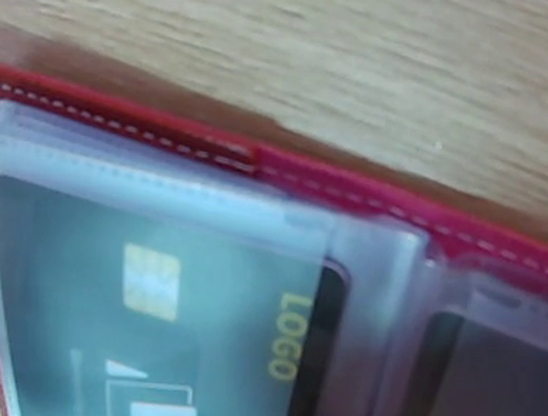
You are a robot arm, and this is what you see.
distance camera the point at <120, 125>
No need to be exact.
8 cm
Depth estimate for the open card holder at <125, 126>, please. No need to be exact.
8 cm
For the log: distance between the open card holder at <125, 126> and the point at <23, 363>? No need to be exact.
5 cm
Is the point at <33, 238> set back farther from the camera than the point at <468, 86>? True or false?
true
The point at <23, 363> is how far from the camera? No need to be exact.
10 cm
The point at <33, 238> is how far from the point at <468, 86>? No need to be exact.
7 cm
